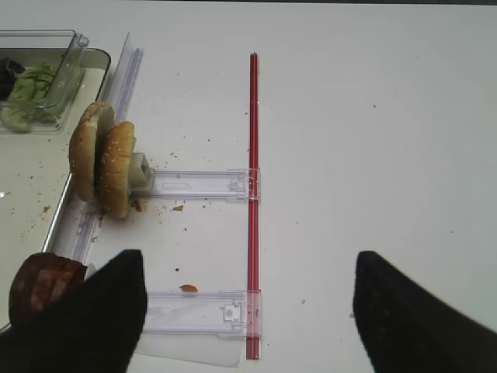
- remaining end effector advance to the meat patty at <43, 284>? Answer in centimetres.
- Approx. 13.5 centimetres.
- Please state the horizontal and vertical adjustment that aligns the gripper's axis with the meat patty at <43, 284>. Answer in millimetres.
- 152 millimetres to the left and 104 millimetres down.
